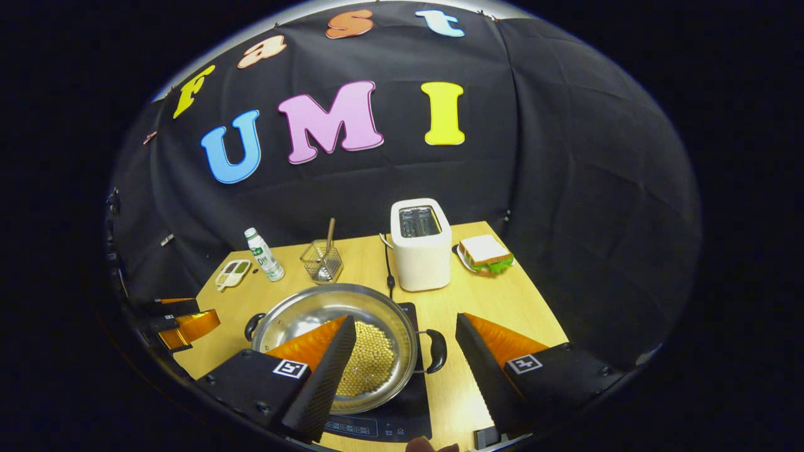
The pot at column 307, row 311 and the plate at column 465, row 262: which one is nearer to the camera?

The pot

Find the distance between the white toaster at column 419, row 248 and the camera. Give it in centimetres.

39.8 cm

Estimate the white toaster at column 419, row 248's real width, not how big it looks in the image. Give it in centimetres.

12.4 cm

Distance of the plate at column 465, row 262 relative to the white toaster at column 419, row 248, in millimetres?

202 mm

